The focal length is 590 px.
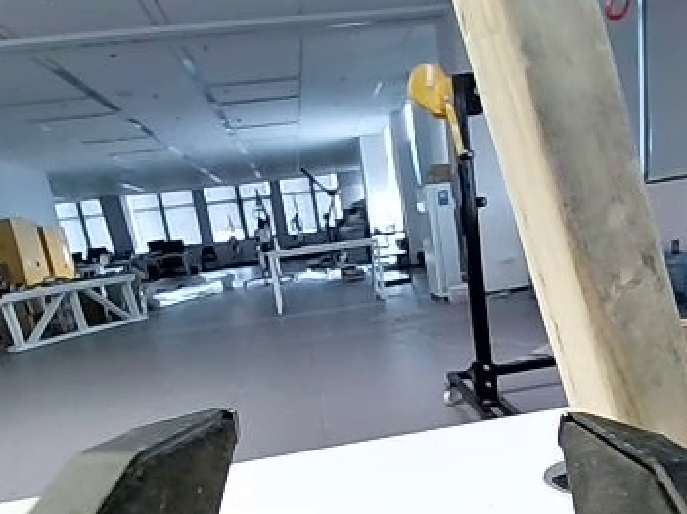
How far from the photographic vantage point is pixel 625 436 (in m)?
0.07

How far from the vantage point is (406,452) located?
0.46 meters

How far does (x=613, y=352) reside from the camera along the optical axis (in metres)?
0.11

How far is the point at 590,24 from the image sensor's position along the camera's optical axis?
127 mm

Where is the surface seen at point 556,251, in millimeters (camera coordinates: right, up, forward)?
(43, 1, 120)

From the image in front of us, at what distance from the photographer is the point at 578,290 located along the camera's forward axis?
0.382 ft

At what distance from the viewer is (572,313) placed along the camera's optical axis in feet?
0.39

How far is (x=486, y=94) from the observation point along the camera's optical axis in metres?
0.14

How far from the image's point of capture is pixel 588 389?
4.71 inches

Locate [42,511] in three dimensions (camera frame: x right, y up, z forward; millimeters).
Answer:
(-33, -28, 65)

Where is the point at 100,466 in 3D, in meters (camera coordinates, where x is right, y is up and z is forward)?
(-0.029, -0.025, 0.072)

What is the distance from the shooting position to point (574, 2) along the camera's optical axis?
126mm

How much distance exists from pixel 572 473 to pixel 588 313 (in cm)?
3.6

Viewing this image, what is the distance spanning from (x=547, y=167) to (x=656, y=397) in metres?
0.05

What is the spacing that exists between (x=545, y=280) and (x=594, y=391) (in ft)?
0.09
